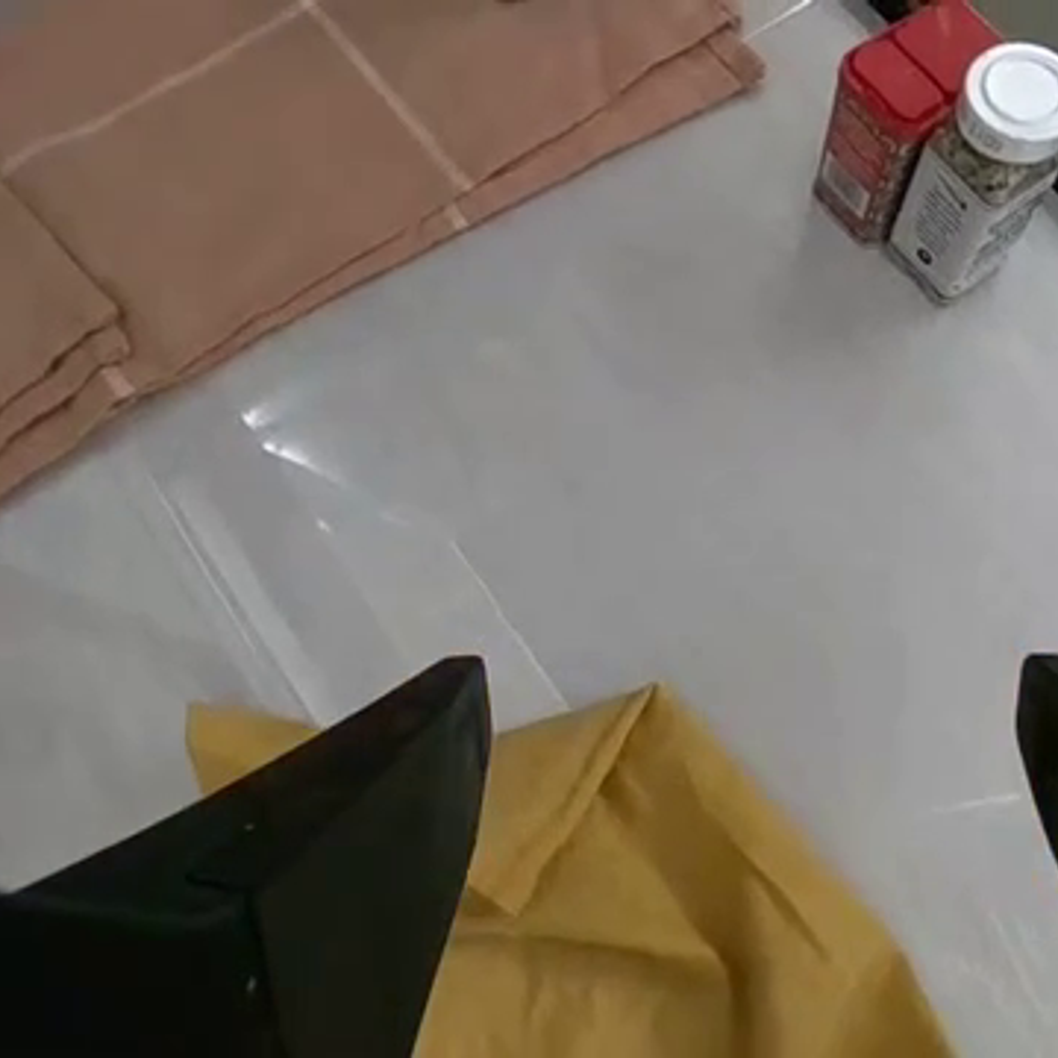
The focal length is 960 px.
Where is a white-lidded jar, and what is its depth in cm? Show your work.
Position in the image: (991, 160)
Edges: (932, 141), (1038, 199)
Size in pixels = √((1038 - 932)² + (199 - 141)²) = 121 px
Actual size ≈ 4.8 cm
Depth = focal length × actual size / size in pixels = 960 × 4.8 / 121 = 38.1 cm
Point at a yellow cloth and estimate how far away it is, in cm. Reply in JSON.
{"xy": [665, 938], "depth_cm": 34.1}
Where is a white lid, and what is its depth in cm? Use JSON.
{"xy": [1024, 92], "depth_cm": 34.9}
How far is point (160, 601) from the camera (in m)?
0.394
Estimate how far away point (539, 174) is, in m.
0.459
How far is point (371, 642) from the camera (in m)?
0.391
